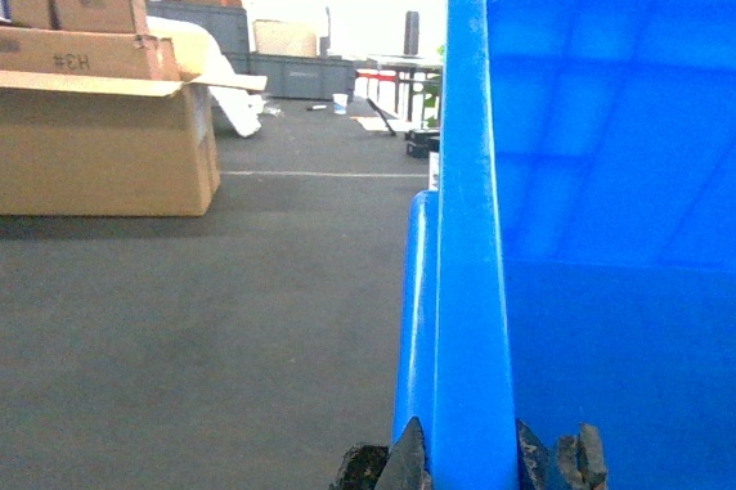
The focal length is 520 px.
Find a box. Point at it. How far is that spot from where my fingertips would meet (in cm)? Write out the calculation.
Where the fingertips would meet: at (469, 436), depth ~ 10.0 cm
Box: at (112, 55), depth ~ 90.4 cm
Ahead = object depth - fingertip depth = 90.4 - 10.0 = 80.4 cm
Right of the fingertips ~ -55.3 cm
Down from the fingertips ~ -48.3 cm
Straight-line distance = sqrt(ahead**2 + right**2 + down**2) = sqrt(80.4**2 + (-55.3)**2 + (-48.3)**2) = 108.9 cm
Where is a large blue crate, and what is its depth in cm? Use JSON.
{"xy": [624, 224], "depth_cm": 28.8}
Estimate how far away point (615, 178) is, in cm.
26.4
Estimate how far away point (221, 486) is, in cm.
45.2
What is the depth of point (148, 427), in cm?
51.5
